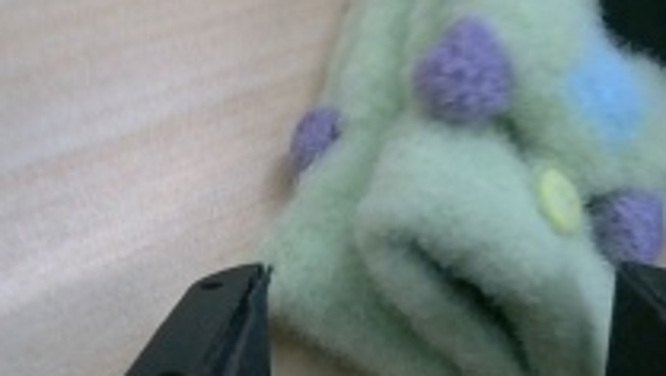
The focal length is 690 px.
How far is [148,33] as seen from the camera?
13.9 centimetres

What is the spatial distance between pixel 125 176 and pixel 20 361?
0.036 meters

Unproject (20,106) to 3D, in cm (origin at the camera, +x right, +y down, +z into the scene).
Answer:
(-5.1, -1.3, 12.0)

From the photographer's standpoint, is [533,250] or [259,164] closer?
[533,250]

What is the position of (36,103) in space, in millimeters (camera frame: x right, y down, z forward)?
(-49, -14, 121)

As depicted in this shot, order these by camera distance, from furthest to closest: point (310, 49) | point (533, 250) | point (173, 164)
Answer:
point (310, 49), point (173, 164), point (533, 250)

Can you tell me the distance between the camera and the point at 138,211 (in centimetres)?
12.1

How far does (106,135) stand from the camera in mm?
125

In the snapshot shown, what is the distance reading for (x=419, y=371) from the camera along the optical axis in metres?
0.120

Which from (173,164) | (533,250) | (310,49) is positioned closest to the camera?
(533,250)

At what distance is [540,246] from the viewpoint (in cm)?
10.8

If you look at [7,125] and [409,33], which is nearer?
[7,125]

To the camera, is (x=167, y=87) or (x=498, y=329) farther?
(x=167, y=87)

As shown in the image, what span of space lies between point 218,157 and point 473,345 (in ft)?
0.193

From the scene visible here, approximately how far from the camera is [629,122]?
0.120m

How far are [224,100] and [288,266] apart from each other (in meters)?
0.041

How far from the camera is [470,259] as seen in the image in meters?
0.106

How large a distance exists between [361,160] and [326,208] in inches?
0.44

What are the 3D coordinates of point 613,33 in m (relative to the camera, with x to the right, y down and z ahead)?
(0.054, -0.029, 0.131)

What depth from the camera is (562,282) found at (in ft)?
0.338

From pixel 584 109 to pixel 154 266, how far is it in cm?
7.7

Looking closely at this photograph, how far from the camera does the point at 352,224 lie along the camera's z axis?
115mm

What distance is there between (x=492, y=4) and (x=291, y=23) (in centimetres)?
5.4
